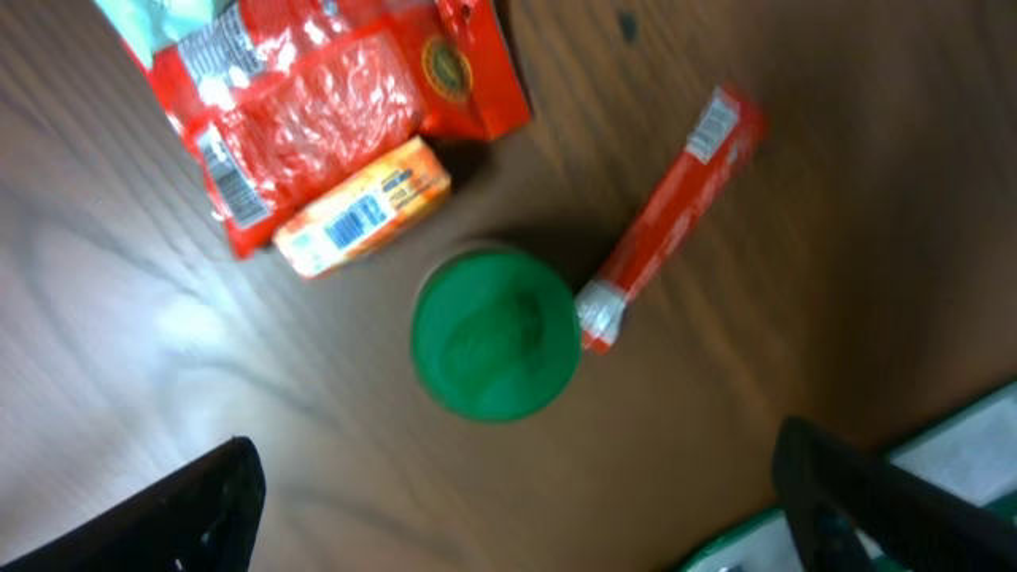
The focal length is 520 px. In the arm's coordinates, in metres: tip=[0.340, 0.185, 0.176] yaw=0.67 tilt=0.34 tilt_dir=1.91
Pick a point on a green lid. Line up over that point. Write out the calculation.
Green lid: pixel (496, 323)
Spot straight below the gripper: (476, 353)
Offset right in the image: about 0.007 m
Offset up in the image: about 0.011 m
Image right, in the arm's axes = (cos(yaw), sin(yaw)) = (cos(0.67), sin(0.67)) = (0.784, 0.621)
Image up, in the arm's axes = (-sin(yaw), cos(yaw)) = (-0.621, 0.784)
Move = offset right * image right + offset up * image up = 0.007 * (0.784, 0.621) + 0.011 * (-0.621, 0.784) = (-0.001, 0.013) m
New position = tip + move = (0.340, 0.185) + (-0.001, 0.013) = (0.339, 0.198) m
Distance to move = sqrt((-0.001)^2 + 0.013^2) = 0.013 m
Lined up before moving (within 0.02 m)? 0.013 < 0.02, so yes
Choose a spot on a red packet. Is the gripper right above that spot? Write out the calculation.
Red packet: pixel (725, 137)
Spot straight below the gripper: (476, 353)
Offset right in the image: about 0.137 m
Offset up in the image: about 0.092 m
Image right, in the arm's axes = (cos(yaw), sin(yaw)) = (cos(0.67), sin(0.67)) = (0.784, 0.621)
Image up, in the arm's axes = (-sin(yaw), cos(yaw)) = (-0.621, 0.784)
Move = offset right * image right + offset up * image up = 0.137 * (0.784, 0.621) + 0.092 * (-0.621, 0.784) = (0.050, 0.157) m
New position = tip + move = (0.340, 0.185) + (0.050, 0.157) = (0.390, 0.342) m
Distance to move = sqrt(0.050^2 + 0.157^2) = 0.165 m
Lined up (within 0.02 m)? 0.165 >= 0.02, so no
